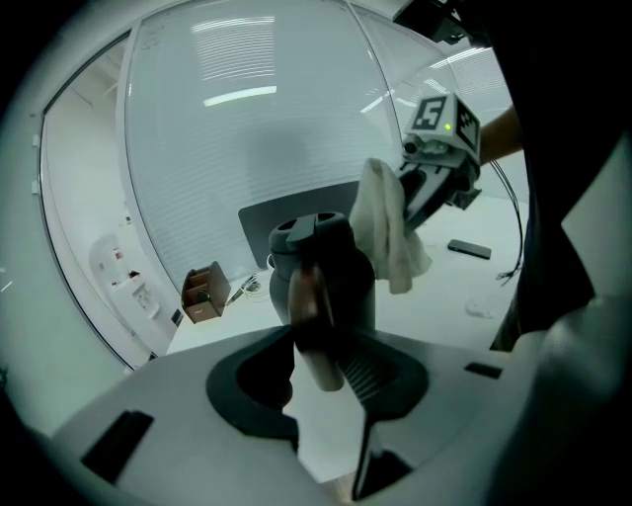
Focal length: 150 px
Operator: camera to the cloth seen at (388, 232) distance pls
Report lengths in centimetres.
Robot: 15.0
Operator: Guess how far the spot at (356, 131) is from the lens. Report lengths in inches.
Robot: 21.5
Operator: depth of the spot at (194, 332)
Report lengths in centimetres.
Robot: 31.7
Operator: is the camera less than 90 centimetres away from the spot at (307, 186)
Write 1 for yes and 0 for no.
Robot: 1
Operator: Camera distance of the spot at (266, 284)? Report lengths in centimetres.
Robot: 47.6
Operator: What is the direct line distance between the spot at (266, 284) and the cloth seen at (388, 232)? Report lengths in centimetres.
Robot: 42.6
